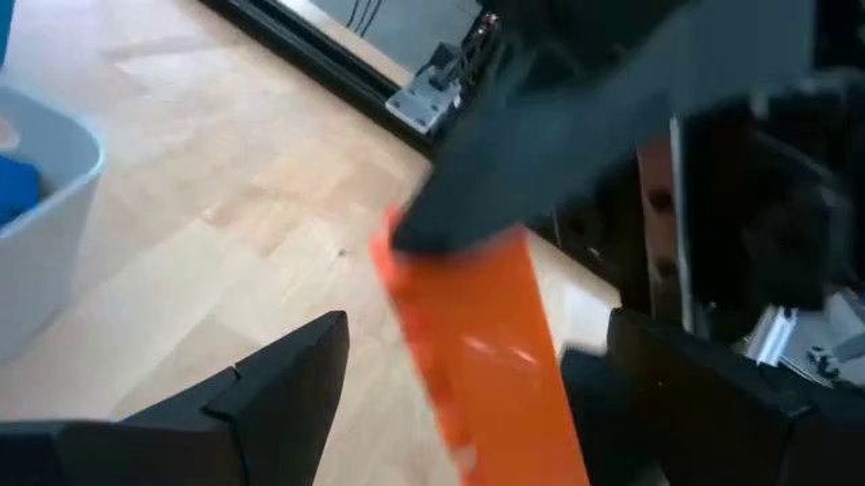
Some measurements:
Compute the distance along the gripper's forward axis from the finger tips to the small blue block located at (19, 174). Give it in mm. That'd be 64 mm.
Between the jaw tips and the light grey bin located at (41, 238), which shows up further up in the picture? The light grey bin located at (41, 238) is further up in the picture.
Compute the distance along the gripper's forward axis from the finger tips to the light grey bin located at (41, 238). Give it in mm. That'd be 30 mm.
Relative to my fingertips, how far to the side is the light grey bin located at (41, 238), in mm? Best guess: 133 mm to the left.
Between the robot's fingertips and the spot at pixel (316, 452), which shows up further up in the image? In the image, the robot's fingertips appear further up.
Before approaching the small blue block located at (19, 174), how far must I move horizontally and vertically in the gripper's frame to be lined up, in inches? The gripper should go 6.5 in to the left and 1.0 in up.
